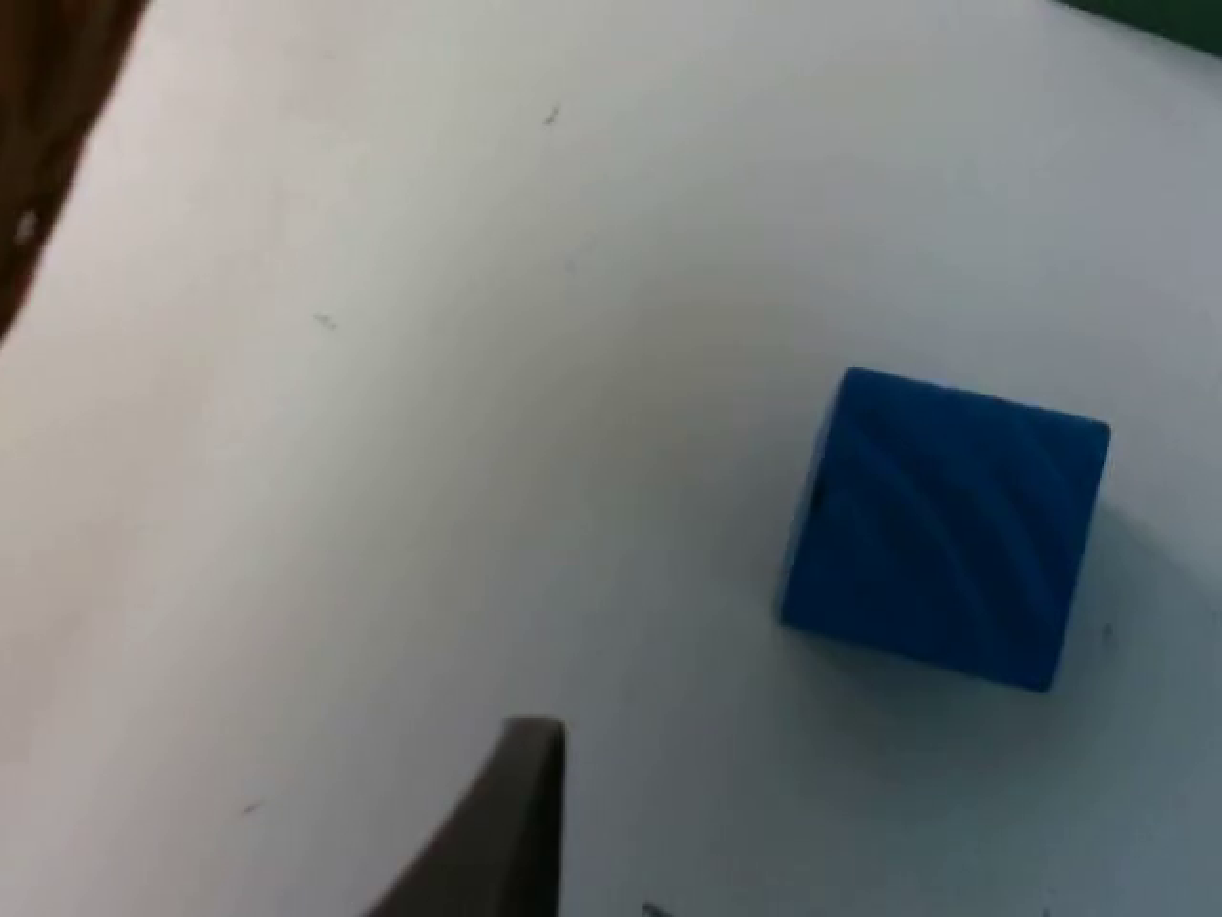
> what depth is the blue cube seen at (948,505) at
about 21cm
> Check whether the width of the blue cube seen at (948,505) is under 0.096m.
yes
